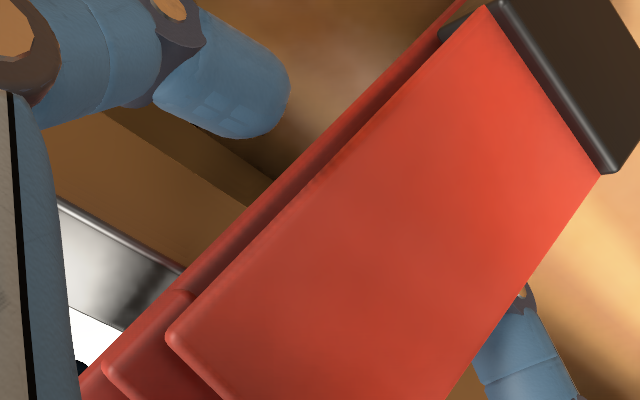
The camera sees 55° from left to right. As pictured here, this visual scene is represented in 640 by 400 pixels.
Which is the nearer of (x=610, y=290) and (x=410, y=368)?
(x=410, y=368)

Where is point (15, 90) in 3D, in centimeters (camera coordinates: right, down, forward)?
(-3.2, -1.2, 6.4)

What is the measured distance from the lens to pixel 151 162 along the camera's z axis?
0.454 ft

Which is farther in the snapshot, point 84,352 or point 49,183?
point 84,352

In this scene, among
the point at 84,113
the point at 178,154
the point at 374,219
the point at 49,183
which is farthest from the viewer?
the point at 178,154

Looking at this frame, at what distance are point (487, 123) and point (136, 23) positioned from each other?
0.076 metres

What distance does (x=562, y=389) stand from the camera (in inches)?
4.96

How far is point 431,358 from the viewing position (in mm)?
119

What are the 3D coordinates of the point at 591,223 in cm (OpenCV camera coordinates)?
(10.1, 0.9, 22.8)

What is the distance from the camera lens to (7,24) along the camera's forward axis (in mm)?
67

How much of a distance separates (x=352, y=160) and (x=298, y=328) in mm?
32

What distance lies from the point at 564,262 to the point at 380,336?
0.155 metres

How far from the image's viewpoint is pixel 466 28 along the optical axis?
13.1 cm

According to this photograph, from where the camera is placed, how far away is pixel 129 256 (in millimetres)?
125

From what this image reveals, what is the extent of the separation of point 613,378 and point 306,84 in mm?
222

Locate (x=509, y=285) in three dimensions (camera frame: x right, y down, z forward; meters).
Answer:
(0.040, 0.018, 0.129)

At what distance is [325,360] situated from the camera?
0.356 feet

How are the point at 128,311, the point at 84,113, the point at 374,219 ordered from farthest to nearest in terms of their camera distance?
the point at 128,311 → the point at 374,219 → the point at 84,113

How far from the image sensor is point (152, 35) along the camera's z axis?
0.089 meters

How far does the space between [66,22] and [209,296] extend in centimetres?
4.7

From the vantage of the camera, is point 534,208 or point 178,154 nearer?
point 534,208

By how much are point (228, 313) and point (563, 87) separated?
0.290 feet

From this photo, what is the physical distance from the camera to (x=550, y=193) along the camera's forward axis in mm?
137
